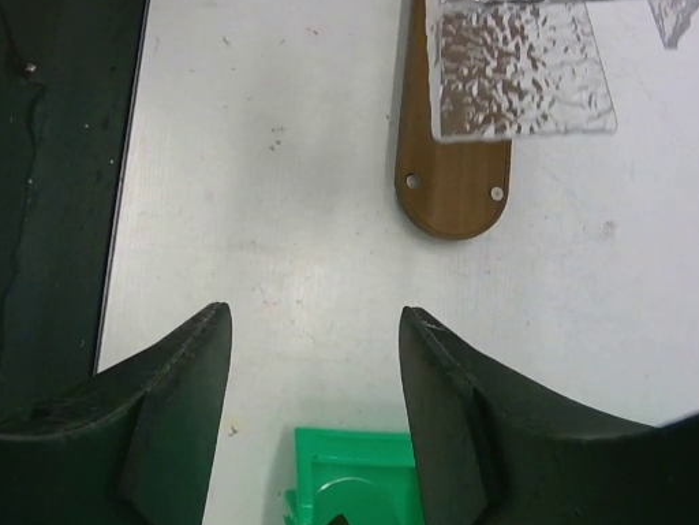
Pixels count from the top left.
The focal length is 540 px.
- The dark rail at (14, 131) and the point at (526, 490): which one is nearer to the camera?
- The point at (526, 490), it seems.
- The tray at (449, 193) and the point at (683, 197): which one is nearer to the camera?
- The tray at (449, 193), it seems.
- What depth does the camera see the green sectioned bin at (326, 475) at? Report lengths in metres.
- Roughly 0.426 metres from the viewpoint.
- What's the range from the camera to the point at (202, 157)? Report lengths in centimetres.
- 43.6 centimetres, roughly.
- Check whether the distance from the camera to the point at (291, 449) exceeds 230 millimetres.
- Yes.
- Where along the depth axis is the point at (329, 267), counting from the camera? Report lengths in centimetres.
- 45.0 centimetres or so.
